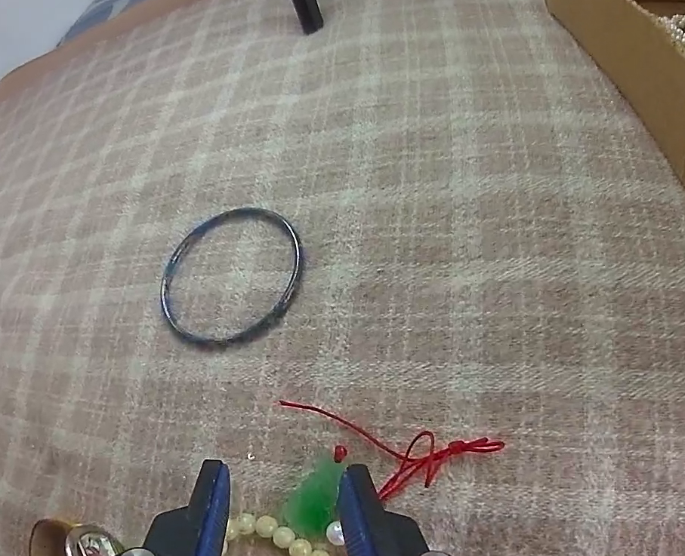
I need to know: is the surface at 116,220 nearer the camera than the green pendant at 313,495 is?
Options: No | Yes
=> No
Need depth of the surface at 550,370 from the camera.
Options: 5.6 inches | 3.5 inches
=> 5.6 inches
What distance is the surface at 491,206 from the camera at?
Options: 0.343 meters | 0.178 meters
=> 0.178 meters
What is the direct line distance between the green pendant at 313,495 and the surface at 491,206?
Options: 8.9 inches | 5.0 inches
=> 5.0 inches
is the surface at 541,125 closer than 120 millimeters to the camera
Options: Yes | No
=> No
